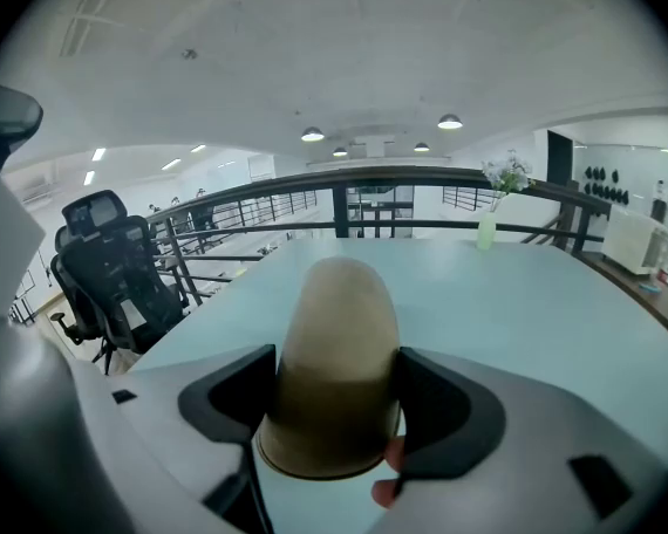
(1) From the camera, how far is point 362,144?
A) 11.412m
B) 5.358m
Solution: B
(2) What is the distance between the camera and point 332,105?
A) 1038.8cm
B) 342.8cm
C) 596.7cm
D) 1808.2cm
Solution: B
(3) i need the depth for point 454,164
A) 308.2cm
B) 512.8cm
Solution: B
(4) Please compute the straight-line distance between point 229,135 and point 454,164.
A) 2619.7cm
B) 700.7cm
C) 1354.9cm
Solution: B
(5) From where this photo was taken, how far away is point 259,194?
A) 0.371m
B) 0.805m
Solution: B
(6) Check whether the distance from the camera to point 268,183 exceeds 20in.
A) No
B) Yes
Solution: B
